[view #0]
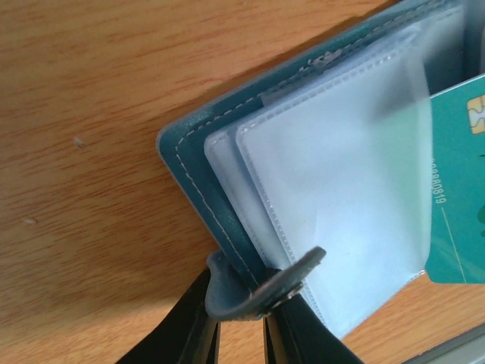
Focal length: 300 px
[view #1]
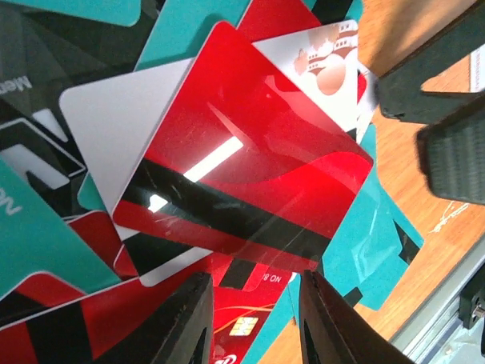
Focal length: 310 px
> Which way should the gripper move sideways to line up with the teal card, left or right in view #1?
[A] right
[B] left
B
